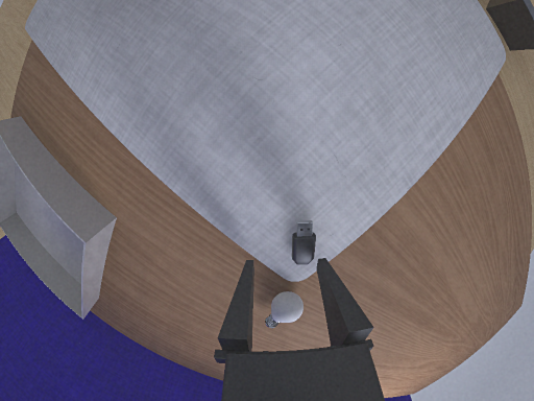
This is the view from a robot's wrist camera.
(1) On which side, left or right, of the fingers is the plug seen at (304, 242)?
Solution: Right
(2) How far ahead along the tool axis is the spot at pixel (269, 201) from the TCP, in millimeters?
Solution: 17 mm
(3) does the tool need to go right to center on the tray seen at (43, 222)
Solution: No
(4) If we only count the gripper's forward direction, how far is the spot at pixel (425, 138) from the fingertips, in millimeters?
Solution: 17 mm
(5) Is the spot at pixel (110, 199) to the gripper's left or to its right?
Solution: Left
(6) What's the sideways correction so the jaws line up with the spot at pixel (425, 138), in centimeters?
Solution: Right 11.7 cm
